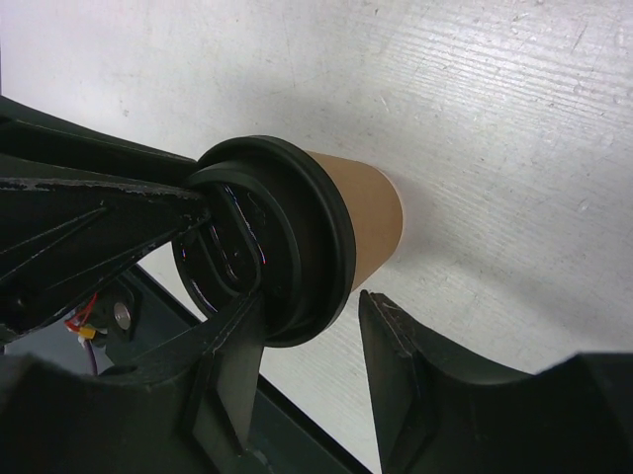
The spot at [589, 342] sits deeper in the scene than the spot at [22, 210], by 6 centimetres.
How much farther the spot at [331, 151] is than the spot at [196, 230] from the camera: 9 centimetres.
The spot at [206, 63] appears at a camera distance of 29 centimetres.
